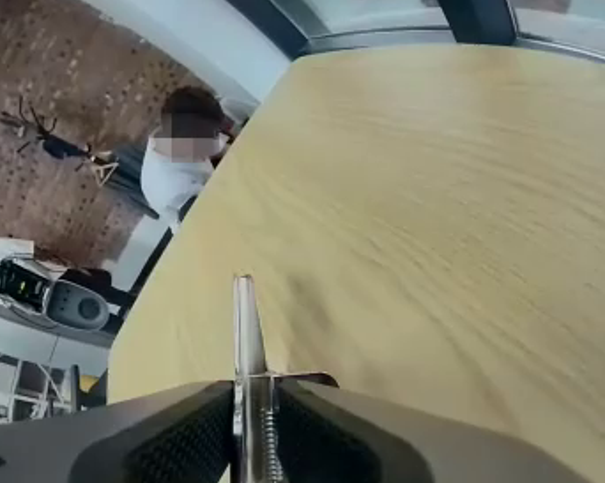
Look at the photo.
<question>What is the distance between the camera and the point at (216, 248) (millimetres)?</question>
<answer>282 millimetres</answer>
<question>The point at (374, 253) or the point at (145, 250), farther from camera?</question>
<answer>The point at (145, 250)</answer>
<question>Relative to the camera, is the point at (365, 107) nearer than the point at (29, 354)?</question>
<answer>Yes</answer>
<question>Could you estimate how far the point at (478, 306) is from the camera (millimetres)?</question>
<answer>108 millimetres</answer>
<question>Say the depth of the point at (421, 145). Use millimetres.</question>
<answer>160 millimetres</answer>
<question>From the point at (421, 145), how far is the point at (29, 354) (millimetres)?</question>
<answer>3513 millimetres</answer>
<question>Please compute the straight-line distance between the point at (365, 107) and the point at (216, 248). Use millimetres.</question>
<answer>202 millimetres</answer>
